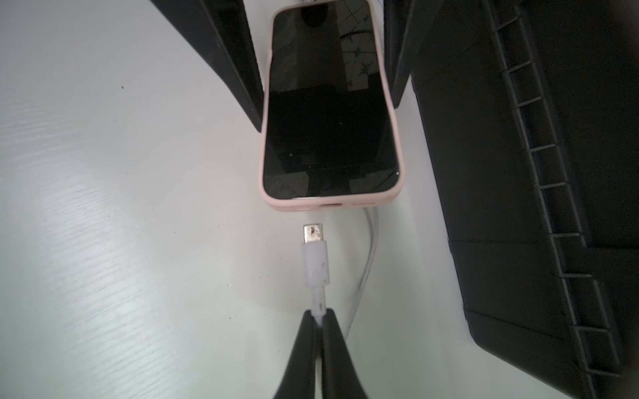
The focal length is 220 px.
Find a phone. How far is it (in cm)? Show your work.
Pixel: (331, 150)
Edge pixels: (264, 108), (391, 100)
Span in pixels = sqrt((391 - 264)^2 + (108 - 100)^2) = 127 px
Physical span ≈ 5.8 cm
Distance = focal length * physical span / span in pixels = 220 * 5.8 / 127 = 10.0 cm
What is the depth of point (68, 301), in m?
0.14
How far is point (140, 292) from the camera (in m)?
0.15
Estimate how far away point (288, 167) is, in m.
0.10
